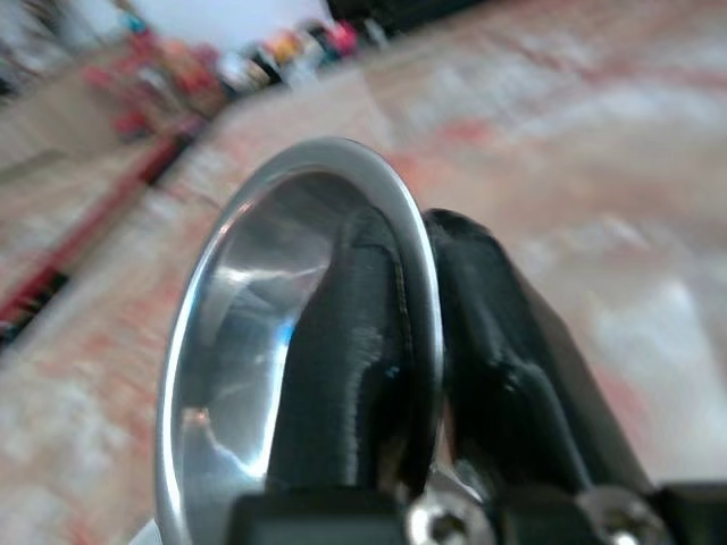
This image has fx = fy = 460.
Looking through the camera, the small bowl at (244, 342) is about 17cm away.
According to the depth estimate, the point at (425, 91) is 59cm from the camera.
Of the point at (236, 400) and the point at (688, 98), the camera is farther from the point at (688, 98).
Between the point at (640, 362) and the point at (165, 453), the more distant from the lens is the point at (640, 362).
